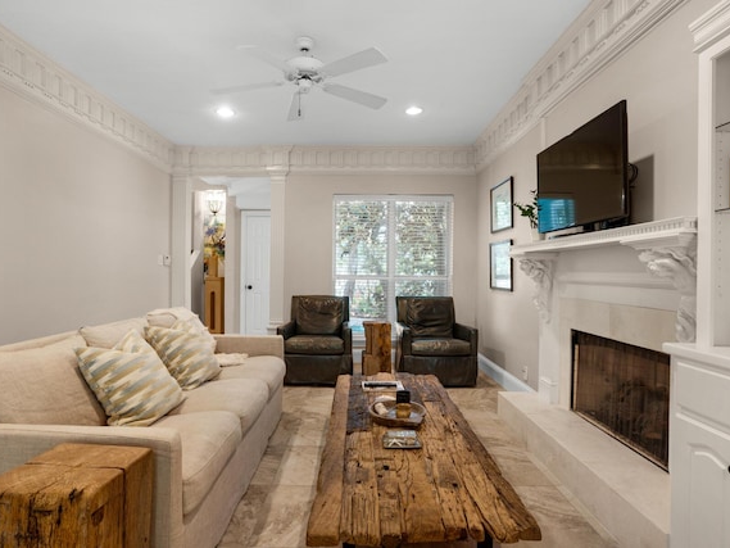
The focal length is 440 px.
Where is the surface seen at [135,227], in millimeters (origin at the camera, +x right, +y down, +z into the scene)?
(-2423, -487, 4526)

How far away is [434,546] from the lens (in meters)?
1.81

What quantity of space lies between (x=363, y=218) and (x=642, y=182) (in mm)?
3516

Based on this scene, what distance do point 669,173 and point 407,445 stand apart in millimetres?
1760

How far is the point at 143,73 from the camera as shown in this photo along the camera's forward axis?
341 centimetres

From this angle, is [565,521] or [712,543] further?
[565,521]

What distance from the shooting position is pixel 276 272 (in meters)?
5.43

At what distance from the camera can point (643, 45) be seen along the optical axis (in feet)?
7.55

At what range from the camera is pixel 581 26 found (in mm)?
2723

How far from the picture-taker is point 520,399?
3.19 metres

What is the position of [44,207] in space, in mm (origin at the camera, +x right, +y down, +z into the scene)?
(-2410, -501, 3205)

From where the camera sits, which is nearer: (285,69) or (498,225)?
(285,69)

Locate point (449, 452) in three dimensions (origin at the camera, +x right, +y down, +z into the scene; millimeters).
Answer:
(348, 735, 1809)

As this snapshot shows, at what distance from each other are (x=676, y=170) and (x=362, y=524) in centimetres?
204

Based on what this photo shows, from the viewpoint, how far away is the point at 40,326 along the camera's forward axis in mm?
3182

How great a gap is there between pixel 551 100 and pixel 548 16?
693mm

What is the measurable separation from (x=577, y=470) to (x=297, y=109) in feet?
9.32

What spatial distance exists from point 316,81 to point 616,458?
9.54 feet

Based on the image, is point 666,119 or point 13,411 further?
point 666,119

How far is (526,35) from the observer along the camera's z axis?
9.45 feet

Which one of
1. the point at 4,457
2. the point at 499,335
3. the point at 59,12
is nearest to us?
the point at 4,457

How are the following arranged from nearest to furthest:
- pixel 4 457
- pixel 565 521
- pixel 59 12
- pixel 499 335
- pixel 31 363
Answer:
pixel 4 457 → pixel 31 363 → pixel 565 521 → pixel 59 12 → pixel 499 335

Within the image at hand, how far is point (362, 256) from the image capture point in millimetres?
5501
